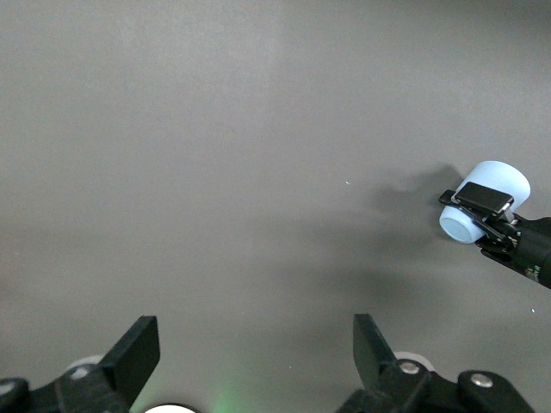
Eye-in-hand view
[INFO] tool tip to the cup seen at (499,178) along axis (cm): 28.1
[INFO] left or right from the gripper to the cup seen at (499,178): right
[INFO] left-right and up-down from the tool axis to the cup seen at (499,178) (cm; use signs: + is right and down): 30.2, -8.0
